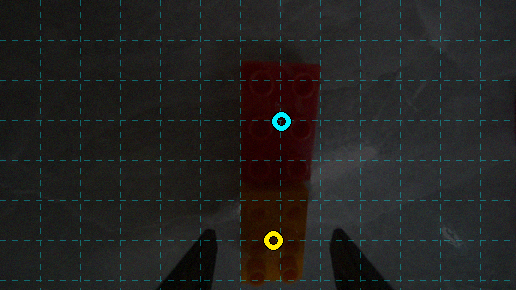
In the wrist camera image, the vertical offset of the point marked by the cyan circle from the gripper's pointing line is 5.5 cm up.
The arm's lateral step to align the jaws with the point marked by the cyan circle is 0.3 cm right.
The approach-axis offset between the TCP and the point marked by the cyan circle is 1.2 cm.
